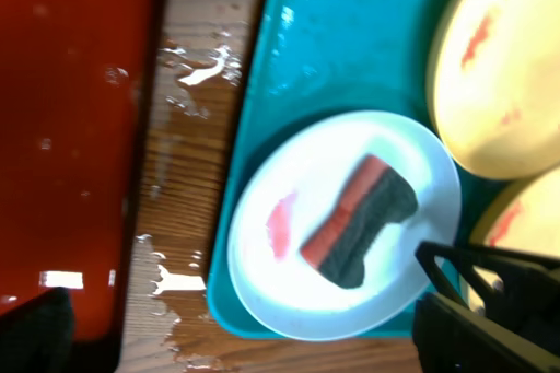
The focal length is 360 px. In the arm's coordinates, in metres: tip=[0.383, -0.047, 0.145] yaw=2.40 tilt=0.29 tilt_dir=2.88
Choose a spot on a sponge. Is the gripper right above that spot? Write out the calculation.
Sponge: pixel (377, 201)
Spot straight below the gripper: (183, 161)
Error right in the image ≈ 0.130 m
Error up in the image ≈ -0.029 m
Image right, in the arm's axes = (cos(yaw), sin(yaw)) = (cos(2.40), sin(2.40)) = (-0.737, 0.675)
Image up, in the arm's axes = (-sin(yaw), cos(yaw)) = (-0.675, -0.737)
Move = error right · image right + error up · image up = 0.130 · (-0.737, 0.675) + (-0.029) · (-0.675, -0.737) = (-0.076, 0.109) m
Target = tip + move = (0.383, -0.047) + (-0.076, 0.109) = (0.307, 0.062) m
Length of the move = √((-0.076)² + 0.109²) = 0.133 m
Lined up (within 0.02 m)? 0.133 ≥ 0.02, so no
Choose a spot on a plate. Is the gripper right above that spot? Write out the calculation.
Plate: pixel (312, 311)
Spot straight below the gripper: (183, 161)
Error right in the image ≈ 0.100 m
Error up in the image ≈ -0.135 m
Image right, in the arm's axes = (cos(yaw), sin(yaw)) = (cos(2.40), sin(2.40)) = (-0.737, 0.675)
Image up, in the arm's axes = (-sin(yaw), cos(yaw)) = (-0.675, -0.737)
Move = error right · image right + error up · image up = 0.100 · (-0.737, 0.675) + (-0.135) · (-0.675, -0.737) = (0.017, 0.167) m
Target = tip + move = (0.383, -0.047) + (0.017, 0.167) = (0.400, 0.120) m
Length of the move = √(0.017² + 0.167²) = 0.168 m
Lined up (within 0.02 m)? 0.168 ≥ 0.02, so no
